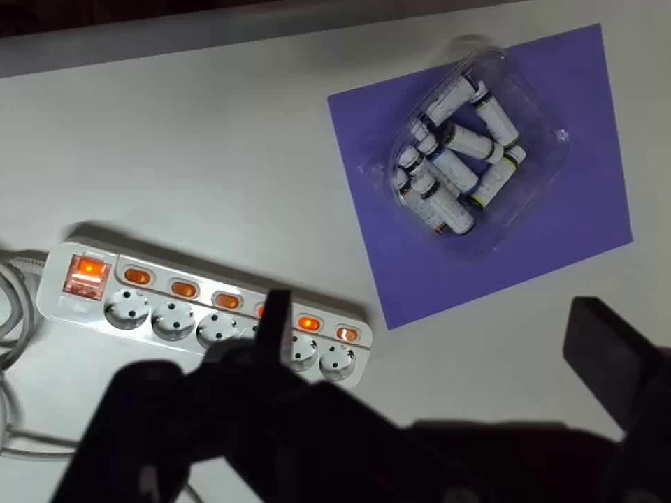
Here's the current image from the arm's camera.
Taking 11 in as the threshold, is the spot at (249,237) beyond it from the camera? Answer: Yep.
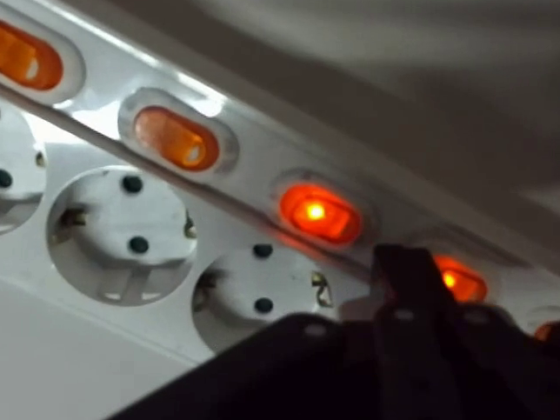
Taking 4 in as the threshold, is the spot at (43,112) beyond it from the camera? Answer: Yep.
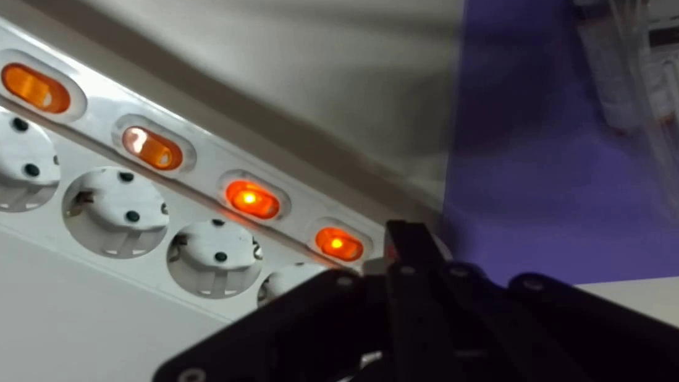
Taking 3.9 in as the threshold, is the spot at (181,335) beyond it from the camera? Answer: Yep.
